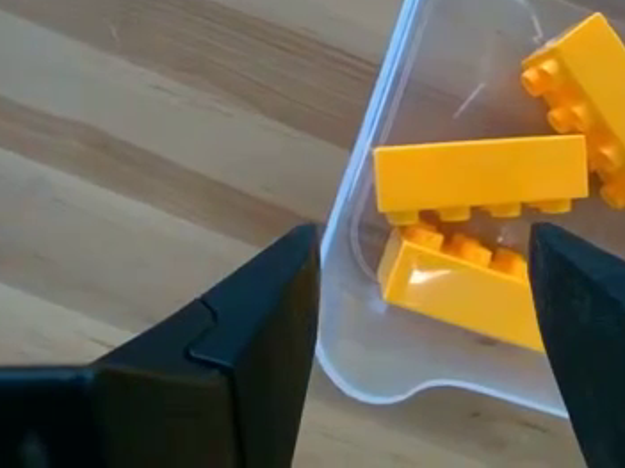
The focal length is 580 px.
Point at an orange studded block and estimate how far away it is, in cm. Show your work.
Location: (458, 282)
Opposite edges: (455, 324), (480, 246)
Apparent size = sqrt((480 - 455)**2 + (324 - 246)**2) = 82 px
True size ~ 2.5 cm
Distance from the camera = focal length * true size / apparent size = 580 * 2.5 / 82 = 17.7 cm
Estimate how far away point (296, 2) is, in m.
0.205
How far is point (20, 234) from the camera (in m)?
0.197
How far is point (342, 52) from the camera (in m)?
0.206
